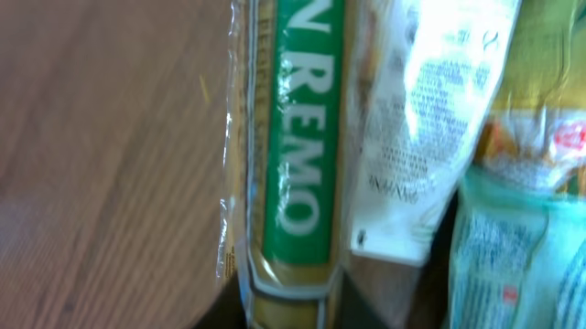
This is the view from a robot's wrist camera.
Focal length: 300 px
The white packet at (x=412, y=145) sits 4 in from the camera.
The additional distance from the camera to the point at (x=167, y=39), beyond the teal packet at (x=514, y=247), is 3 in.
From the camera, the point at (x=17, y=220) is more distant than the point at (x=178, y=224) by 2 in.
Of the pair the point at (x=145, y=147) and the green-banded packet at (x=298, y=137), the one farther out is the point at (x=145, y=147).
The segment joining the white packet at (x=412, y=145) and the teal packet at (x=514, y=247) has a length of 2 in.
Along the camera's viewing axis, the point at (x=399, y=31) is 5 in out.
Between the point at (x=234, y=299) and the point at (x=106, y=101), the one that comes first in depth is the point at (x=234, y=299).
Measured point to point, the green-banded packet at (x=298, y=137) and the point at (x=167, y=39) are 7 in apart.
